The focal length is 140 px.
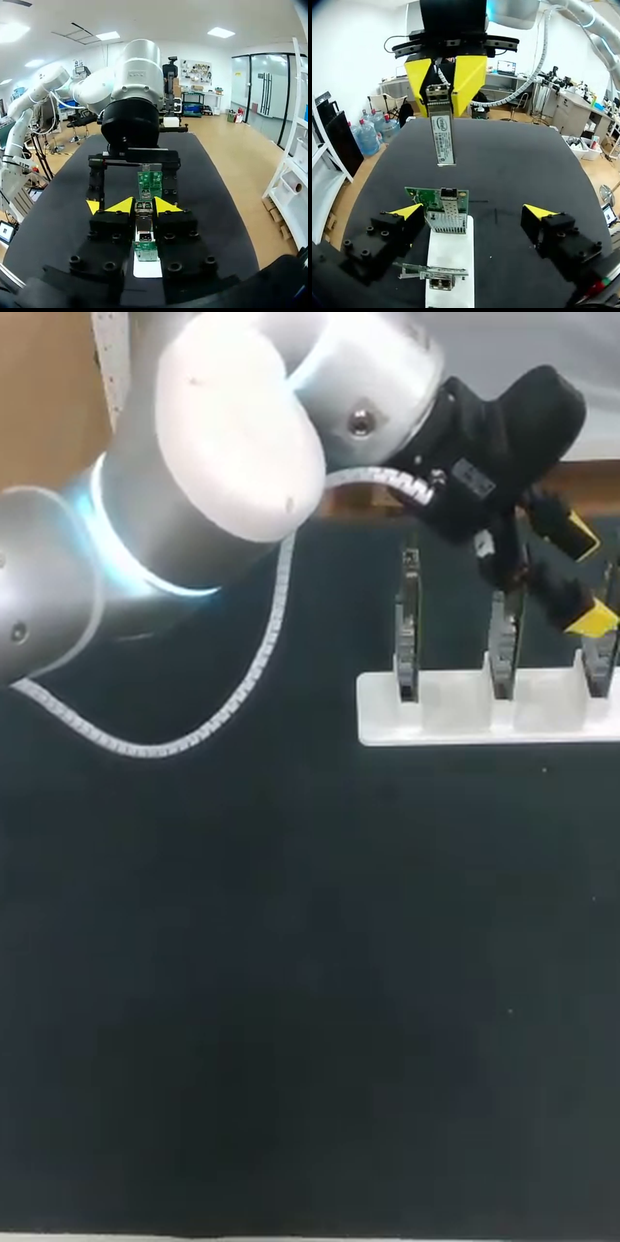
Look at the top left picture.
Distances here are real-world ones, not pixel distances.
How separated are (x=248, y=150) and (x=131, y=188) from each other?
246.7 cm

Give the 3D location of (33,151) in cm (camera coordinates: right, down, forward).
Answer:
(-272.4, -2.3, 217.4)

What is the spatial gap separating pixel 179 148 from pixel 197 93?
12.049 ft

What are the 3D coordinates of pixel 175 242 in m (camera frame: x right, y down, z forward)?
(0.012, 0.050, 0.064)

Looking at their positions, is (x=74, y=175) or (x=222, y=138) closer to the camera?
(x=74, y=175)

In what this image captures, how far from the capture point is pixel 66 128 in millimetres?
3387

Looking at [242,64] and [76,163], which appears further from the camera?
[242,64]

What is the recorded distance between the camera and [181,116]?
12.173 feet

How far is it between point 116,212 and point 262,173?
85.53 inches

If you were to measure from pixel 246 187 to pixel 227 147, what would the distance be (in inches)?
40.16

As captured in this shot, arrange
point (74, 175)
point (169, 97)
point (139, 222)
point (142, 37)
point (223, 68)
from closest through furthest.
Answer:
point (139, 222)
point (74, 175)
point (169, 97)
point (142, 37)
point (223, 68)

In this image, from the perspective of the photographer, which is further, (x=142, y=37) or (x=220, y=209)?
(x=142, y=37)

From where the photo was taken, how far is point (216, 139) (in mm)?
2481

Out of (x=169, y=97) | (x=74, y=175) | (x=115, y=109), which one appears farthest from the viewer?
(x=169, y=97)

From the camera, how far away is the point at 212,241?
25.9 cm

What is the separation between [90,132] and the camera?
9.224 feet

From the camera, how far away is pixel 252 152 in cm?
201.5

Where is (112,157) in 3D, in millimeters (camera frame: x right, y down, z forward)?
(-62, 6, 199)

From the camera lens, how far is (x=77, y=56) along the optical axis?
10.020 feet

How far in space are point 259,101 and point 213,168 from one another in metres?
4.085

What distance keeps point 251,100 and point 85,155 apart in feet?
15.096

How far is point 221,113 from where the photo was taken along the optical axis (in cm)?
424.3

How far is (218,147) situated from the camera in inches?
85.67
